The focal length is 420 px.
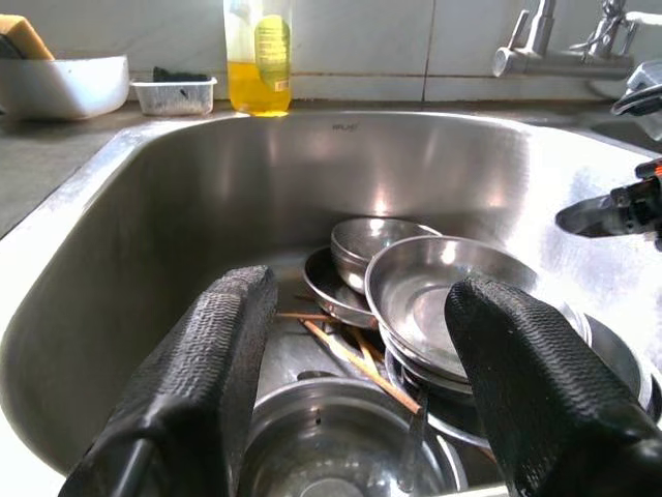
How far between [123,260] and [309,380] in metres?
0.161

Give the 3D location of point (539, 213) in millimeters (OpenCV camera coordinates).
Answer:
(232, -40, 474)

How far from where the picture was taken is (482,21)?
543mm

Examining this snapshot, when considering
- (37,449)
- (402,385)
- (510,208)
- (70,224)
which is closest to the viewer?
(37,449)

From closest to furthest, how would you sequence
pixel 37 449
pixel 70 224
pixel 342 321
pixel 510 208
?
pixel 37 449, pixel 70 224, pixel 342 321, pixel 510 208

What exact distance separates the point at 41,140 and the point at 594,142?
1.667 feet

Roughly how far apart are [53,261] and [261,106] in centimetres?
33.8

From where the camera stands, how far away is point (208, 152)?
17.04 inches

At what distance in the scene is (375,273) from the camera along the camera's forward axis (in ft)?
1.214

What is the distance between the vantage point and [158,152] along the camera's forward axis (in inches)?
14.54

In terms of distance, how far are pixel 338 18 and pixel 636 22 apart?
0.323 m

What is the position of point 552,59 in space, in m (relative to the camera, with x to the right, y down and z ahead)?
(0.244, -0.211, 0.466)

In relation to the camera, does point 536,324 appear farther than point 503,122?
No

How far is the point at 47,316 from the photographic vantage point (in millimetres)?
164

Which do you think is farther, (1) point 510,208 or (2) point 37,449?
(1) point 510,208

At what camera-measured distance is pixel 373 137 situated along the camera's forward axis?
0.516 metres

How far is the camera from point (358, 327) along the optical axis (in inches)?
17.20

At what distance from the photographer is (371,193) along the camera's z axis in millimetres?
541

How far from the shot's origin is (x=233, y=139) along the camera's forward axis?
0.455 metres

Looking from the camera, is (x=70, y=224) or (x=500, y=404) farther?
(x=70, y=224)

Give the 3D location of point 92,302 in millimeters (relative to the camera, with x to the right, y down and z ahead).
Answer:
(-121, 27, 210)

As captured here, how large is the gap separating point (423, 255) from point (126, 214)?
0.261 meters

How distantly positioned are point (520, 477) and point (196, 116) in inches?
17.95
